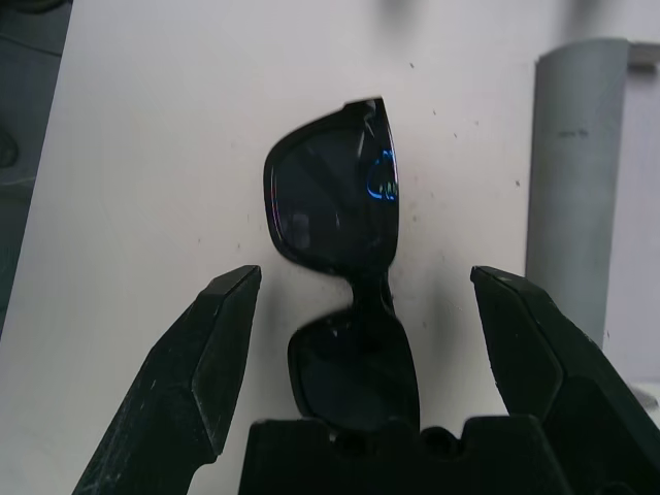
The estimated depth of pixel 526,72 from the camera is 7.1 inches.
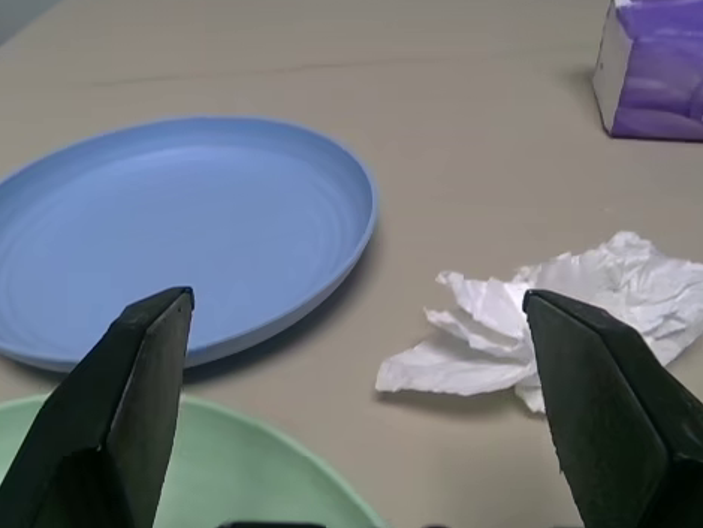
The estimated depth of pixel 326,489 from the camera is 6.2 inches.
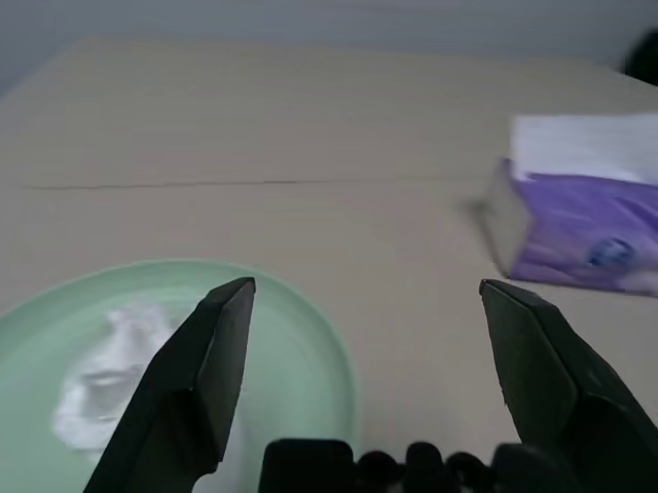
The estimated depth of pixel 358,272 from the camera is 12.1 inches.
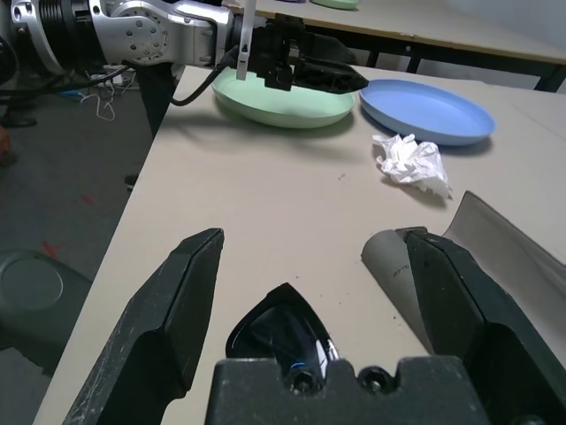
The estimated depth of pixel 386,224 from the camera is 12.2 inches.
